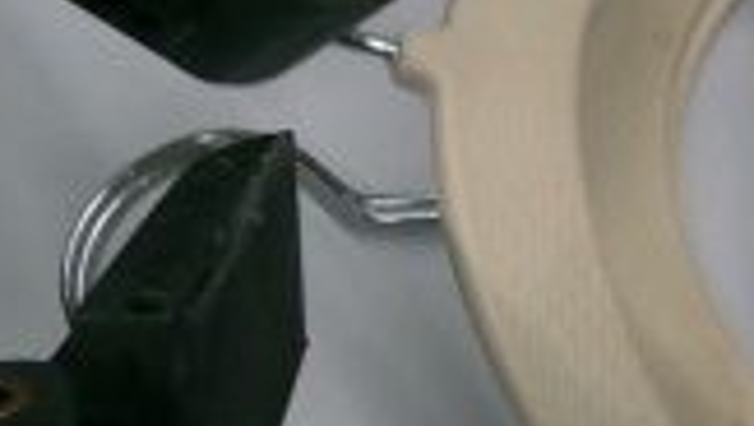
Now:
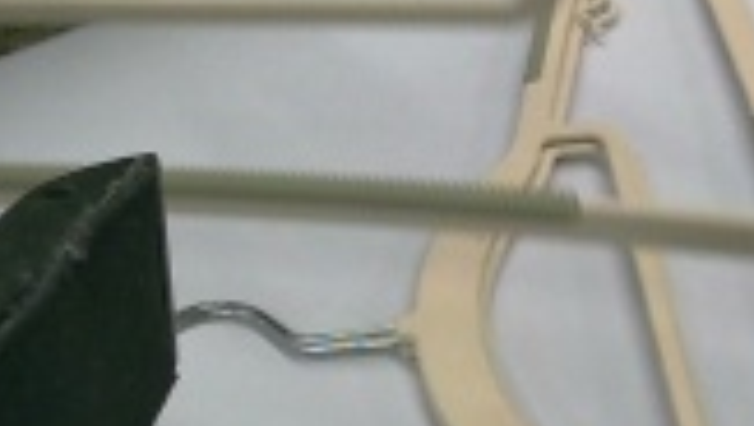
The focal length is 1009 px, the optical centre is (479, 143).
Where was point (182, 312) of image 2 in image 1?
[174, 144]
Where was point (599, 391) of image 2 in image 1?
out of view
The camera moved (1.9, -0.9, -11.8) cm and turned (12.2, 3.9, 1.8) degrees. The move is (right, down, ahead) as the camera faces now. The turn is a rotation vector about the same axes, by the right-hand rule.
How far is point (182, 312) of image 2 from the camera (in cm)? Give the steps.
Match in image 1: (174, 144)
Lens distortion: small
Without the rotation = (174, 144) rotated by (-12.2, -3.9, -1.8) degrees = (92, 376)
Parallax in x = 92 - 182 = -90 px
Pixels from centre = 92 - 479 = -387 px
Depth = (focal length * move right - pixels from centre * move ahead) / parallax = (1009 * 1.9 - (-387) * (-11.8)) / (-90) = (1917.1 - 4566.6) / (-90) = -2649.5 / (-90) = 29.4 cm
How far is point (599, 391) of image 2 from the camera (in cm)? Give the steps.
Match in image 1: out of view, so can't triangulate
Depth by eye: about 26.8 cm
